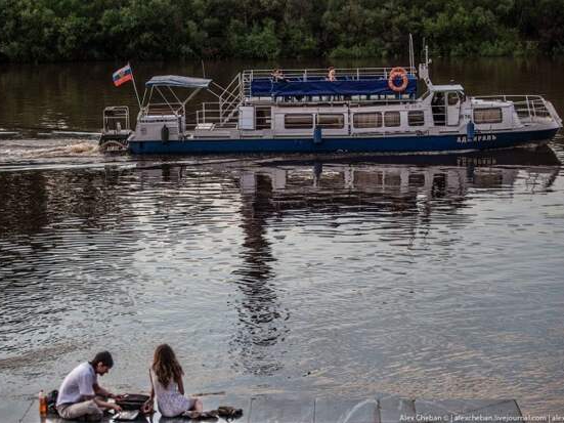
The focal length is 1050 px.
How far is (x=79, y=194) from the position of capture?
50207mm

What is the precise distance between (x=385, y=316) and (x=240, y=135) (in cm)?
2951

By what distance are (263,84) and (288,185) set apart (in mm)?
10174

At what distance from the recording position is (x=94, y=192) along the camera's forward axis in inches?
1996

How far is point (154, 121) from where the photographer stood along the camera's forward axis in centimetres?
5969

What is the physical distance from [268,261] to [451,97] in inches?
1033

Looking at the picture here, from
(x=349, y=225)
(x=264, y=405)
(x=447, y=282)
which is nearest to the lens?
(x=264, y=405)

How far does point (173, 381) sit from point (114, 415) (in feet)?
4.93

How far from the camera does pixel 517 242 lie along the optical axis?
3927 centimetres

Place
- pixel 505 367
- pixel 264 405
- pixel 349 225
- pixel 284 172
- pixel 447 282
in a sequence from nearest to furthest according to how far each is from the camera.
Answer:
pixel 264 405
pixel 505 367
pixel 447 282
pixel 349 225
pixel 284 172

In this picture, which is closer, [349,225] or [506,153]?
[349,225]

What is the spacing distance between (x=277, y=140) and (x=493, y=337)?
3103 cm

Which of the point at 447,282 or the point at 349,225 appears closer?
the point at 447,282

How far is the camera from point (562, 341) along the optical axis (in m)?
29.2

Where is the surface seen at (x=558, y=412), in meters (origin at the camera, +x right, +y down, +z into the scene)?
(6.46, 4.69, 24.54)

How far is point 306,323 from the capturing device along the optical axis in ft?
101

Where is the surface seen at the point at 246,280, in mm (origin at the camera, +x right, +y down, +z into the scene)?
(-1193, 2284, 35042)

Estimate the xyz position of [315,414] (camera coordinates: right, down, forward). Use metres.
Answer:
(0.71, 4.27, 22.14)

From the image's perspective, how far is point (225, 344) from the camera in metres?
29.2

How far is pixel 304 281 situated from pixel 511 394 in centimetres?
1059

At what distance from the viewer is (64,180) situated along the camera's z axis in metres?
53.7

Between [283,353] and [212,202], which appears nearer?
[283,353]

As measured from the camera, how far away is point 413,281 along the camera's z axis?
34.6 metres
